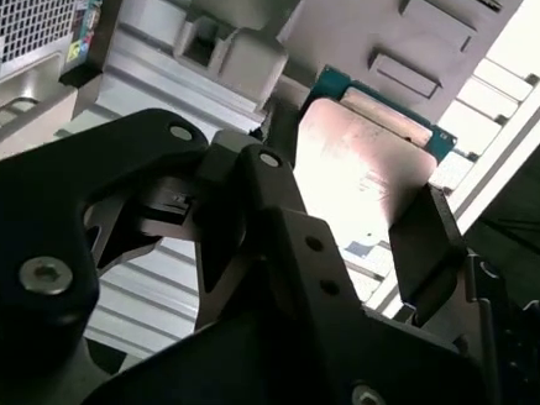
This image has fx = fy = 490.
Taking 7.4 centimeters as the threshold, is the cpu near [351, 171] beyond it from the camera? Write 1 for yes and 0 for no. 1
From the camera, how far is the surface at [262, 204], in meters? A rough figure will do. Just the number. 0.10
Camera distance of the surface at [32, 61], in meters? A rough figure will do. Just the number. 0.32
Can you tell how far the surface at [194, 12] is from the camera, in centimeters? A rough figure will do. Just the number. 38
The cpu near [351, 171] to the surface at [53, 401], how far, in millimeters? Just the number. 104
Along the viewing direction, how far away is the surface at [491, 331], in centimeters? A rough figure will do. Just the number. 9
